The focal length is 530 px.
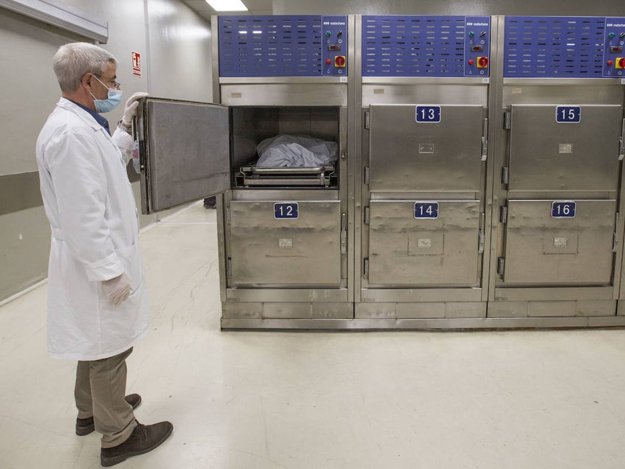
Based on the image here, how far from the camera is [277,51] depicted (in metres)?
3.06

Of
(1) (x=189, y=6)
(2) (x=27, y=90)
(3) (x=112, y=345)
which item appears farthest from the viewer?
(1) (x=189, y=6)

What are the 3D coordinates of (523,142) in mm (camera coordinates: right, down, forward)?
(1244, -541, 3100)

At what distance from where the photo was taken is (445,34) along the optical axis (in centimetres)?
303

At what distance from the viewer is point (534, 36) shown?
3.05 metres

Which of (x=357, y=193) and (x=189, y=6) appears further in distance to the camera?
(x=189, y=6)

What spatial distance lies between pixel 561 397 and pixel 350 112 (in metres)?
1.87

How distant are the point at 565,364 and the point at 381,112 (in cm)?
172

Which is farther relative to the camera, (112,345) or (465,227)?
(465,227)

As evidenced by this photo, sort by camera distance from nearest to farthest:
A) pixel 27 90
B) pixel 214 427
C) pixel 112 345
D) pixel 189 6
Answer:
pixel 112 345, pixel 214 427, pixel 27 90, pixel 189 6

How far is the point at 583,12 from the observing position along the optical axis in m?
4.38

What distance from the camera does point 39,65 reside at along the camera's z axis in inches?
168

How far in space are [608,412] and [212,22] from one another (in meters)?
2.84

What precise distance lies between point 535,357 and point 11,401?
2683 mm

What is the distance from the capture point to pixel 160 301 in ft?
12.8

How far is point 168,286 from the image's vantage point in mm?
4245

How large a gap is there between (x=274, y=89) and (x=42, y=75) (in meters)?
2.34

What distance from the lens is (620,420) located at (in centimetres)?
228

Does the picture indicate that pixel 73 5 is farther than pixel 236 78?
Yes

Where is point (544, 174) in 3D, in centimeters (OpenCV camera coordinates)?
(138, -36, 313)

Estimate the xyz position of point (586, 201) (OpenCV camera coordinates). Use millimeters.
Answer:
(1650, -197, 3162)

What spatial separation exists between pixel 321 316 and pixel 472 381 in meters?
1.03

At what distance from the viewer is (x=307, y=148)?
3458mm
